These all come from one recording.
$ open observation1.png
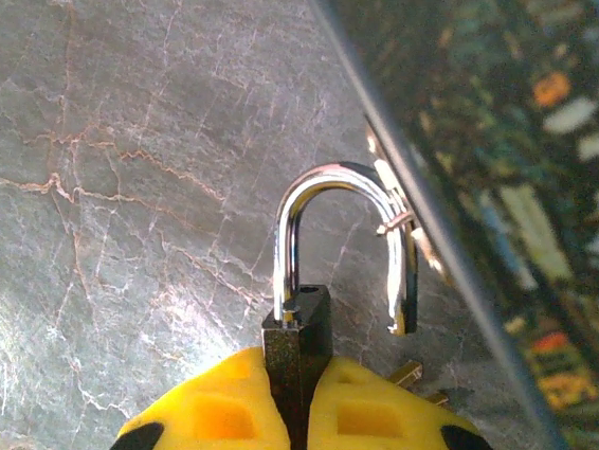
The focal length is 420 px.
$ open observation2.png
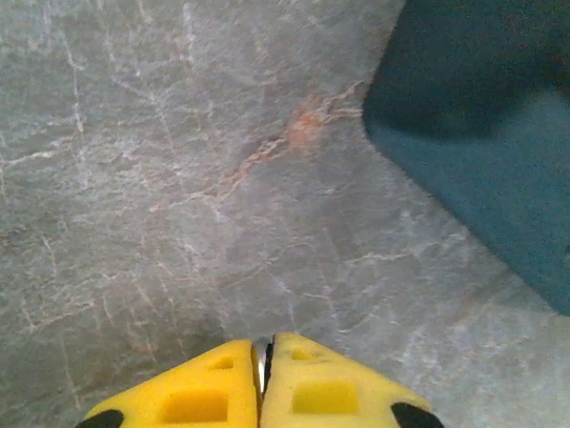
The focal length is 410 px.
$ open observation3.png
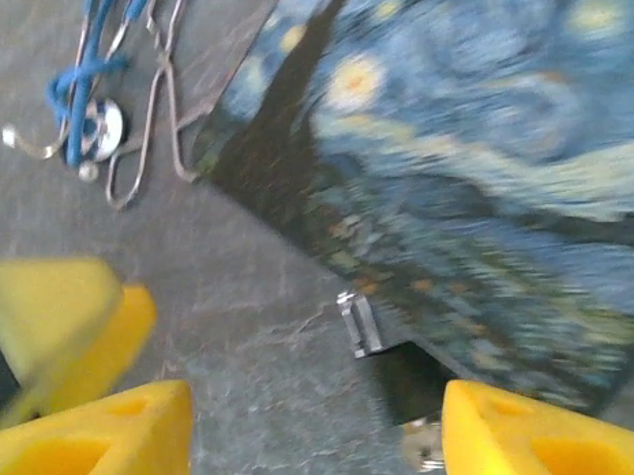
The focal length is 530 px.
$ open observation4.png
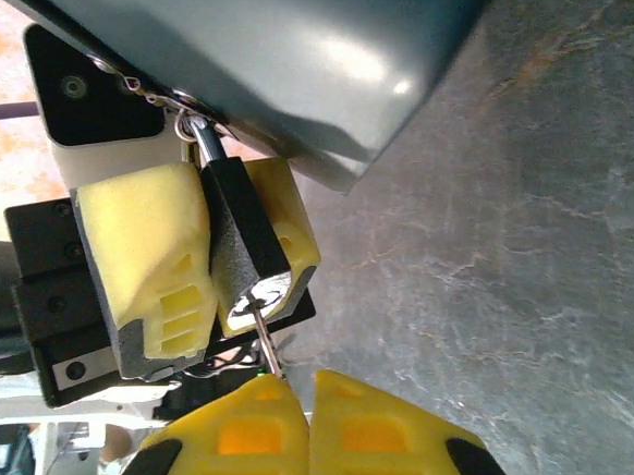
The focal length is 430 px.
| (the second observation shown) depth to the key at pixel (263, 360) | 8 centimeters |
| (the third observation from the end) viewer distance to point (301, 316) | 12 centimeters |
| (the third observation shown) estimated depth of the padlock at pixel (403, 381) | 20 centimeters |
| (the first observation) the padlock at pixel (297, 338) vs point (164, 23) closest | The padlock at pixel (297, 338) |
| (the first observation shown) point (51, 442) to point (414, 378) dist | 13 centimeters |
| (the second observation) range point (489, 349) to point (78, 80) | 18 centimeters |
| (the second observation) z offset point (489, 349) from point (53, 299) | 9 centimeters |
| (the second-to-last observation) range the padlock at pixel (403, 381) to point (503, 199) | 9 centimeters |
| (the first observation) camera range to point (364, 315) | 11 centimeters |
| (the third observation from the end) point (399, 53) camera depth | 14 centimeters |
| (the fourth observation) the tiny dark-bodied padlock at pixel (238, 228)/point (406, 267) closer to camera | The tiny dark-bodied padlock at pixel (238, 228) |
